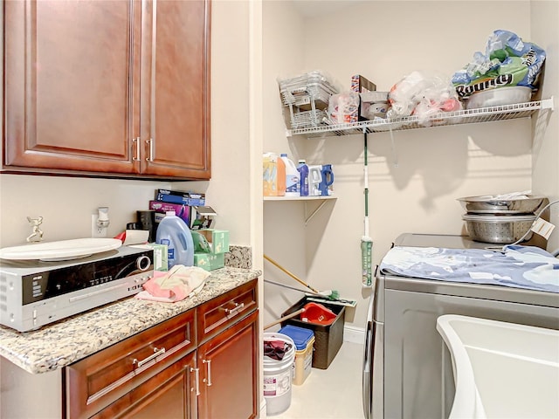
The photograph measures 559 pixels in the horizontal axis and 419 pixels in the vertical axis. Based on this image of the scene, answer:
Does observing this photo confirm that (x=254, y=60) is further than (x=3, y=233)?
Yes

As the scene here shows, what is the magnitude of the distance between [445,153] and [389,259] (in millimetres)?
1306

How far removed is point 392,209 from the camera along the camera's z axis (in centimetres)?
252

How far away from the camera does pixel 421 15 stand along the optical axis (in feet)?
7.88

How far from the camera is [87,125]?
115 centimetres

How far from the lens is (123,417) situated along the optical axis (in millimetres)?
929

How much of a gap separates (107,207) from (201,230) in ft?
1.43

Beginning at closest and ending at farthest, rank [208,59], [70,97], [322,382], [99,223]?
[70,97] < [99,223] < [208,59] < [322,382]

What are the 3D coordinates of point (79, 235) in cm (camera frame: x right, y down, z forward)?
(-85, 11, 136)

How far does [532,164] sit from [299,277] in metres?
1.85

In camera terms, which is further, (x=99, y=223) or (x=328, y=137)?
(x=328, y=137)

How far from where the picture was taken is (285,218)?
8.32ft

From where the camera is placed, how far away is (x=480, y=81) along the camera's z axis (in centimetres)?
188

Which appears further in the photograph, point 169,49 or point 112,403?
point 169,49

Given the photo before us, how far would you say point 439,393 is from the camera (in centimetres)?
121

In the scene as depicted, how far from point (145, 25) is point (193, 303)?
1.15 m

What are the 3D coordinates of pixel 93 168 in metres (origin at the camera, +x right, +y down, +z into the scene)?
(-0.68, -0.15, 1.17)

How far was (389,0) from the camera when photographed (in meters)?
2.50

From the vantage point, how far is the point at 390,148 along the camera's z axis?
251 centimetres

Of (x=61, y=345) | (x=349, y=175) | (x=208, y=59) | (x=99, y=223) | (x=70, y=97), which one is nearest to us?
(x=61, y=345)

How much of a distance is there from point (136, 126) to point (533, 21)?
2.46 metres

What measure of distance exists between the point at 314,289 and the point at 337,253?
0.39m

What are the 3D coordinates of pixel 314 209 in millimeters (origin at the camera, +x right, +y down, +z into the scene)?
(314, 4, 2826)
